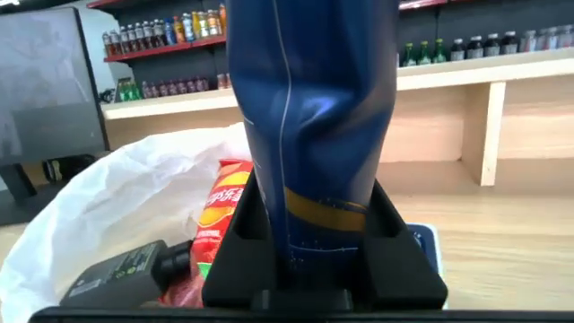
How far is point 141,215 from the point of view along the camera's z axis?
0.39 metres

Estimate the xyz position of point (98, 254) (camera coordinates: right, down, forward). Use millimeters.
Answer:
(-227, 111, 352)

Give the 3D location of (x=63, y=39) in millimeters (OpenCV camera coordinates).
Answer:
(-423, -236, 551)

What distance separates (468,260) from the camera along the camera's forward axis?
0.32 meters

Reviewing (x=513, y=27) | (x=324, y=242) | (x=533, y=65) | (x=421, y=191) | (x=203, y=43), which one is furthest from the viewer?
(x=203, y=43)

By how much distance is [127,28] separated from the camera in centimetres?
188.4

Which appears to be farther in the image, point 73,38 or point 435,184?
point 73,38

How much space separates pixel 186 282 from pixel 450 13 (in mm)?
2068

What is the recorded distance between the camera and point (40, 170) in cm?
70.0

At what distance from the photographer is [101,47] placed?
6.587 feet

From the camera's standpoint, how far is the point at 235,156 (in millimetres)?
394

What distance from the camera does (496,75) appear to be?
38.2cm

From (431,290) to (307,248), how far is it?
29 mm

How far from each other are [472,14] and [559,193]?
1.77 m

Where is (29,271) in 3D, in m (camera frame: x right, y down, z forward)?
(-0.214, 0.090, 0.242)

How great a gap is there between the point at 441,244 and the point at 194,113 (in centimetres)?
50.4

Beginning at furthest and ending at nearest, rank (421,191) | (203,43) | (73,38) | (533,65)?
1. (203,43)
2. (73,38)
3. (421,191)
4. (533,65)

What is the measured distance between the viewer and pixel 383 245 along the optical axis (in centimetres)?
7.7

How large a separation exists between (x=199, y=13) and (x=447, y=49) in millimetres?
1465

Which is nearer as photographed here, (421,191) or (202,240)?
(202,240)

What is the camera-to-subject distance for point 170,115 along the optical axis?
0.63 meters

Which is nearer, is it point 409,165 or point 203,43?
point 409,165

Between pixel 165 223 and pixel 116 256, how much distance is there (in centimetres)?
7.0
